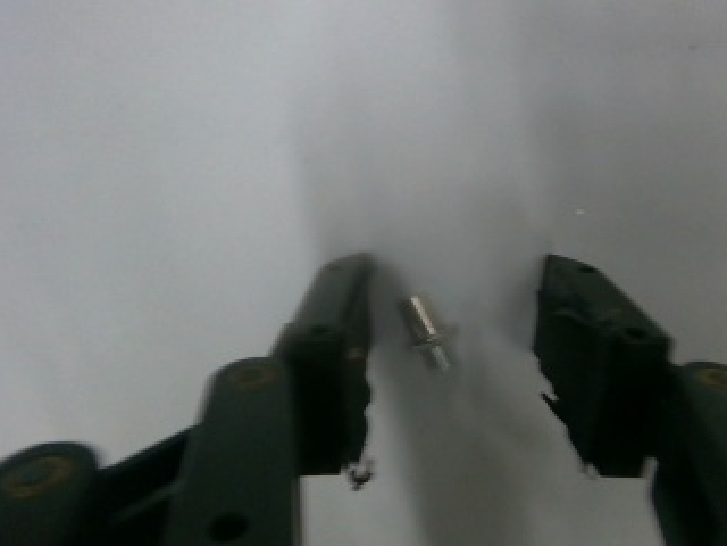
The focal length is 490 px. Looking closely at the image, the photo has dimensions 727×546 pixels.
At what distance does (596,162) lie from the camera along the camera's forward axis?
98 mm

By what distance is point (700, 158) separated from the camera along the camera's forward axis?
9.6 centimetres

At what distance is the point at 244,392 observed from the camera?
0.066 m

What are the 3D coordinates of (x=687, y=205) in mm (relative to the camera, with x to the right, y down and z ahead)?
(69, -14, 99)

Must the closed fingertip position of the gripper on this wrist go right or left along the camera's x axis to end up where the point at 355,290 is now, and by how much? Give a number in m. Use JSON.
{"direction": "left", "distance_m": 0.020}

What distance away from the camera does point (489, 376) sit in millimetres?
113

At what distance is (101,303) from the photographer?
0.388 ft

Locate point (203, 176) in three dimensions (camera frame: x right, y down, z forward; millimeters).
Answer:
(-34, -21, 108)

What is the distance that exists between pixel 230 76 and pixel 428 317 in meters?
0.065

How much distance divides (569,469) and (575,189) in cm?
6.8

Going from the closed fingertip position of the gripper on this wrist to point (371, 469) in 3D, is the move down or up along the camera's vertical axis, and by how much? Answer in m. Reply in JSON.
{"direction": "down", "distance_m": 0.040}

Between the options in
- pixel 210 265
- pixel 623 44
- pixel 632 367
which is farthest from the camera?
pixel 210 265

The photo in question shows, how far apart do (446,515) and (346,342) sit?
0.253 feet

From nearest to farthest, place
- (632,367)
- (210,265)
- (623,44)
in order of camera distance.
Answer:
(632,367), (623,44), (210,265)

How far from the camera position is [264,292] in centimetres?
11.3

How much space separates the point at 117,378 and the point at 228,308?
34mm

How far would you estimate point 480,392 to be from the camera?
0.375 ft

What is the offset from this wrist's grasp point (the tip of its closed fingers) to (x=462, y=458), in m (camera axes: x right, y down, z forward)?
(0.006, 0.037, 0.008)

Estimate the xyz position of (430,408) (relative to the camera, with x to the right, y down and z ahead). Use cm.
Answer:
(1.6, 3.2, 11.7)

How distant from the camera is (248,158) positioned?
0.347 feet

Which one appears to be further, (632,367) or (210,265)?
(210,265)

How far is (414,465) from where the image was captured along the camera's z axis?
0.397ft

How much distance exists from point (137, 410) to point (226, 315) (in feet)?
0.114

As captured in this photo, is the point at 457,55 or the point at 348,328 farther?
the point at 457,55

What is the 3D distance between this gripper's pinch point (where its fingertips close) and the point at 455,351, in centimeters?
1.0

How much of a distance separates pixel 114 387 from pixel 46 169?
5.2cm
